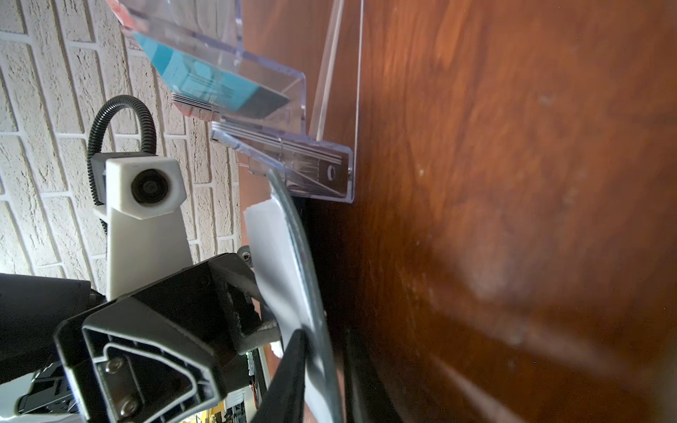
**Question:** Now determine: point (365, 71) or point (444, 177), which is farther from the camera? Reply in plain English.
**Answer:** Point (365, 71) is further away.

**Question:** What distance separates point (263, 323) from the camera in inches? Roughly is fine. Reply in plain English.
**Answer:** Depth: 6 inches.

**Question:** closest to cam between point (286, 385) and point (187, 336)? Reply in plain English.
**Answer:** Point (286, 385) is closer.

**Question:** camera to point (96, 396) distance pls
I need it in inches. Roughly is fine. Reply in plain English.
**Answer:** Estimated at 5 inches.

